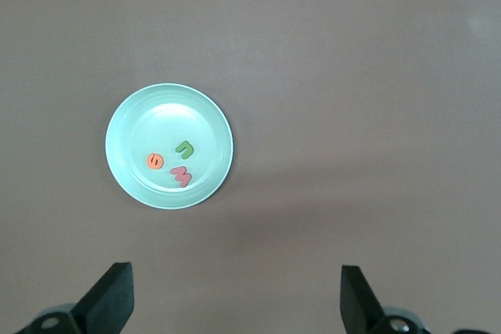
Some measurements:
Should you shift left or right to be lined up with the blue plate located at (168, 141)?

Pretty sure it's left.

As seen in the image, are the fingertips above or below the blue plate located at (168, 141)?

The fingertips appear below the blue plate located at (168, 141) in the image.

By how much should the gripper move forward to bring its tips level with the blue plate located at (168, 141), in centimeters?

Something like 41.3 cm.

